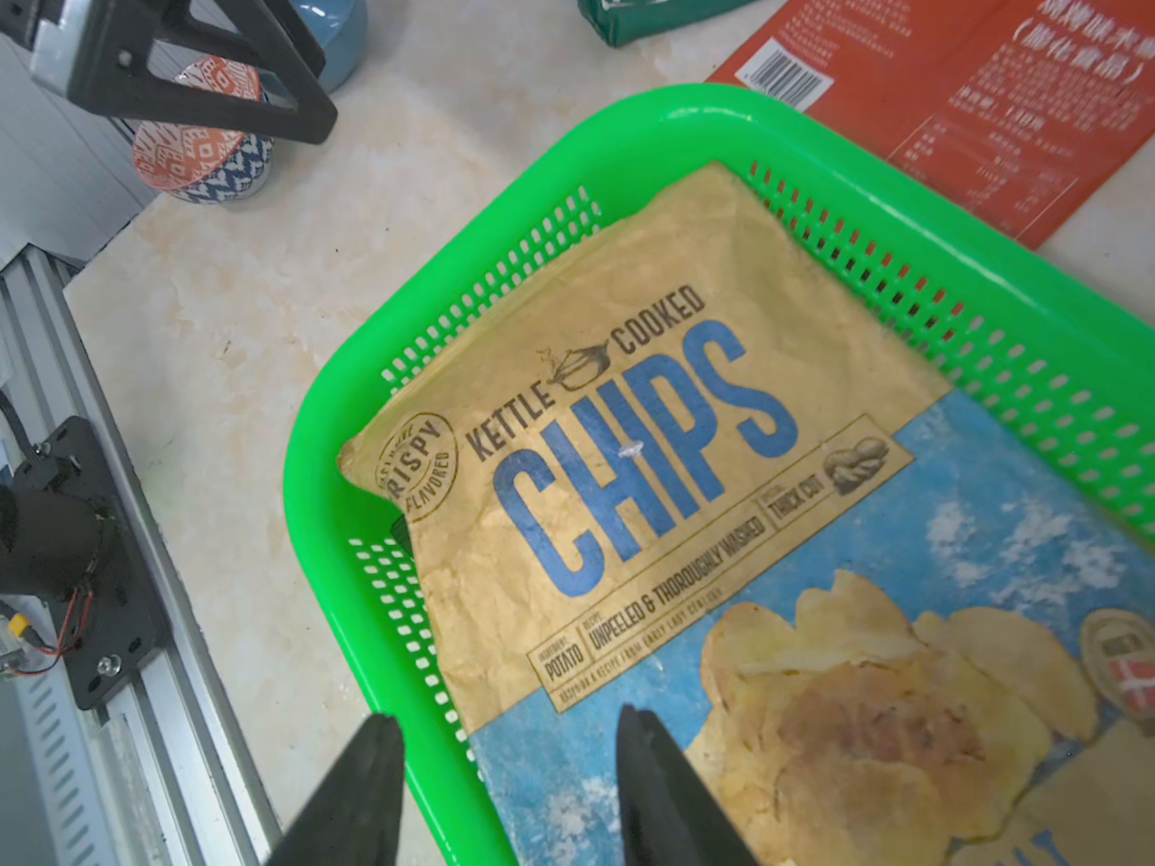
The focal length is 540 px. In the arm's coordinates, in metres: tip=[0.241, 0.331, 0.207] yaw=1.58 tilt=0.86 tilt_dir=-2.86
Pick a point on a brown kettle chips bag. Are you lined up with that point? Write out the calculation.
Brown kettle chips bag: pixel (692, 482)
Going straight down, the gripper lands at: (601, 677)
Error right in the image ~ 0.036 m
Error up in the image ~ 0.059 m
Image right, in the arm's axes = (cos(yaw), sin(yaw)) = (cos(1.58), sin(1.58)) = (-0.009, 1.000)
Image up, in the arm's axes = (-sin(yaw), cos(yaw)) = (-1.000, -0.009)
Move = error right * image right + error up * image up = 0.036 * (-0.009, 1.000) + 0.059 * (-1.000, -0.009) = (-0.059, 0.035) m
Goal = tip + move = (0.241, 0.331) + (-0.059, 0.035) = (0.182, 0.366) m
Length of the move = sqrt((-0.059)**2 + 0.035**2) = 0.069 m
Lined up (within 0.02 m)? 0.069 >= 0.02, so no
